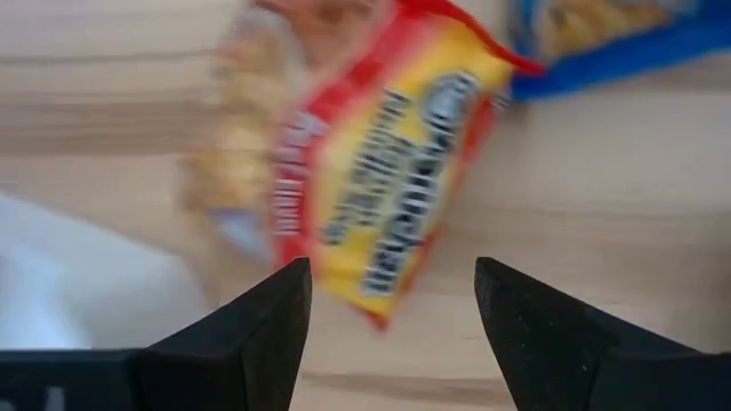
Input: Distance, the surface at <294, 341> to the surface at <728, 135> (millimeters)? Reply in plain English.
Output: Taking depth into account, the surface at <294, 341> and the surface at <728, 135> are 188mm apart.
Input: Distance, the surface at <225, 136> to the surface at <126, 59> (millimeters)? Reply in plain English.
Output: Taking depth into account, the surface at <225, 136> and the surface at <126, 59> are 67mm apart.
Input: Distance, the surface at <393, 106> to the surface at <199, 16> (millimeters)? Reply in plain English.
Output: Taking depth into account, the surface at <393, 106> and the surface at <199, 16> are 112mm apart.
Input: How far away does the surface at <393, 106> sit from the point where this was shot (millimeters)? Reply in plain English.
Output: The z-distance from the camera to the surface at <393, 106> is 147mm.
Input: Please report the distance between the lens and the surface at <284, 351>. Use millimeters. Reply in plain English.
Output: The picture puts the surface at <284, 351> at a depth of 80mm.
